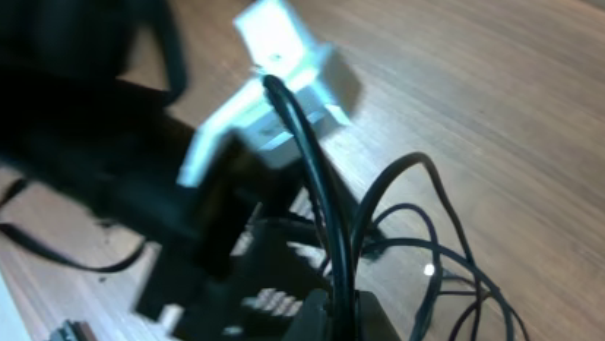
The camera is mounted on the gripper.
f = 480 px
Give the depth of point 471,88 relative to the camera. Reply in plain English. Answer: About 0.576 meters from the camera.
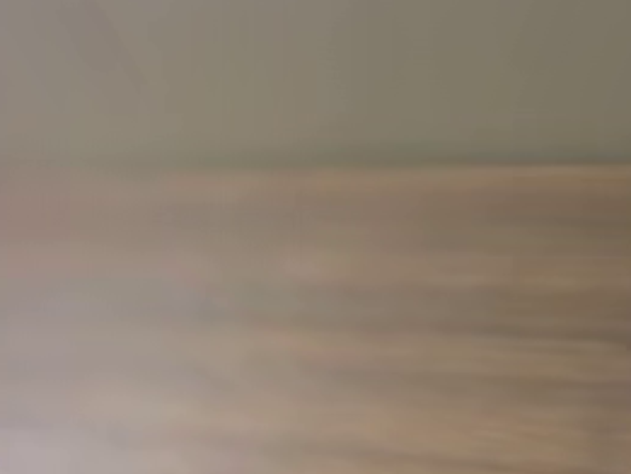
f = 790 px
Give the depth of point 429,448 relative to the camera. Reply in plain English. Answer: About 0.370 meters from the camera.
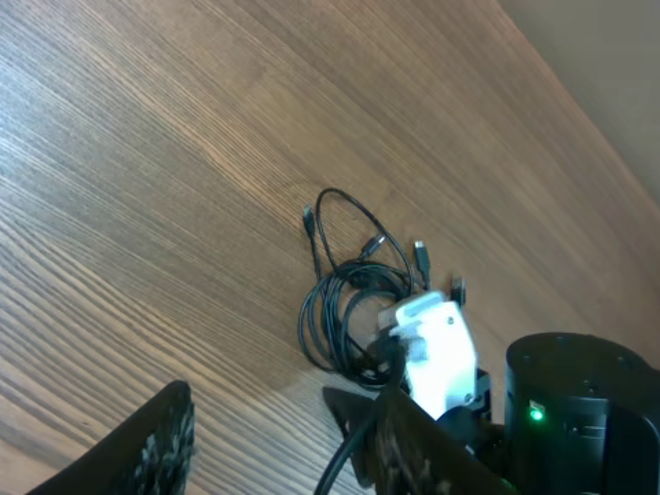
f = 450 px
Give the depth of point 470,197 relative to the camera. Reply in plain English. Answer: About 0.500 meters from the camera.
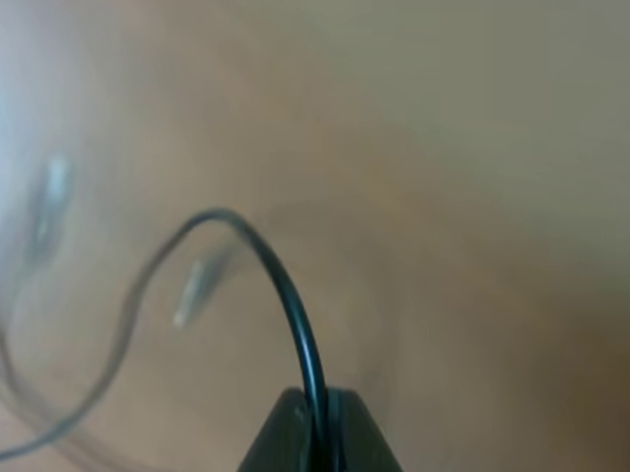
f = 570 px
Give the depth of point 587,245 relative to the camera. Reply in plain English. Answer: About 0.511 meters from the camera.
